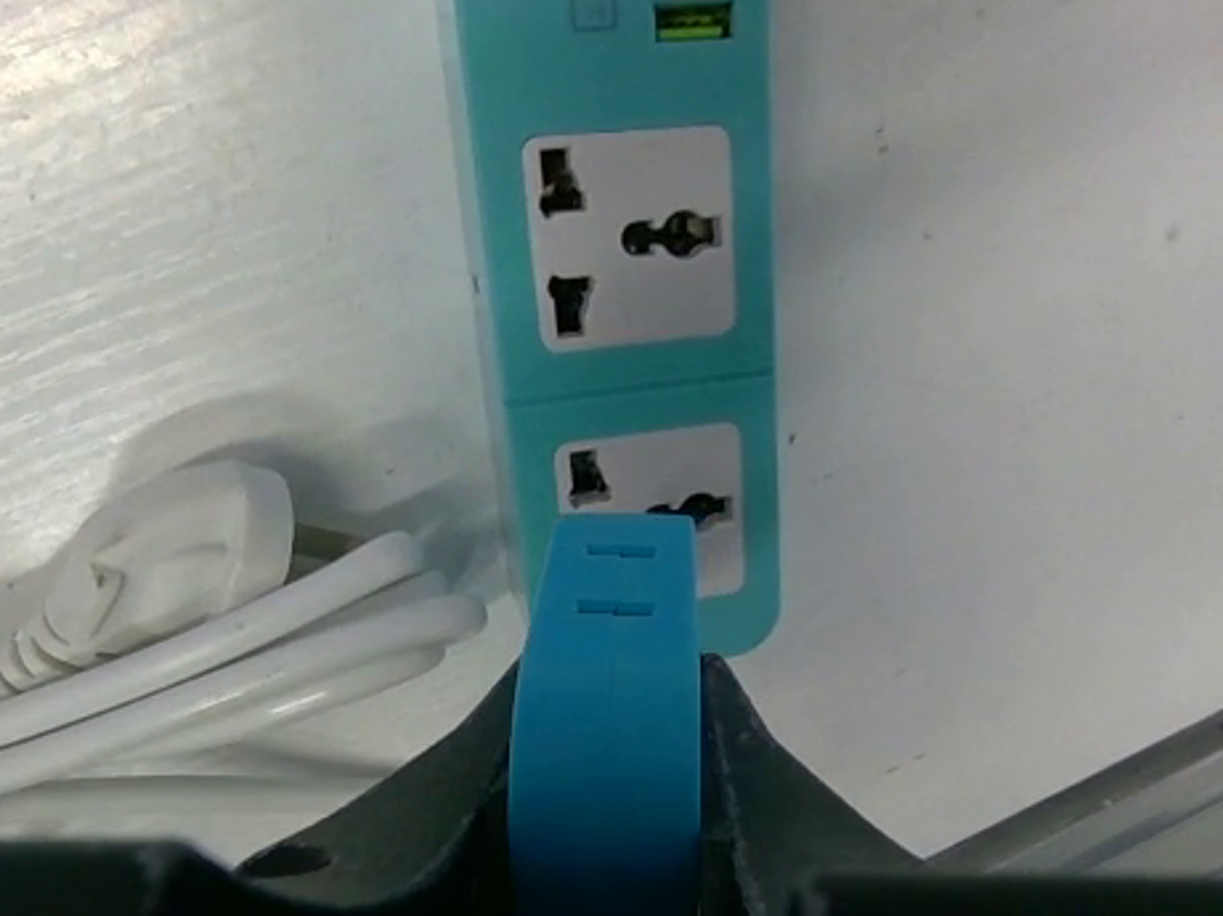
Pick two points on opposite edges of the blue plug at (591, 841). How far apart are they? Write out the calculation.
Real span ≈ 1.5 cm
Opposite edges: (510, 841), (699, 841)
Apparent span = 699 − 510 = 189 px
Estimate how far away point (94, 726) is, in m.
0.17
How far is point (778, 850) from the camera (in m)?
0.08
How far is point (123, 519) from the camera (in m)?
0.17
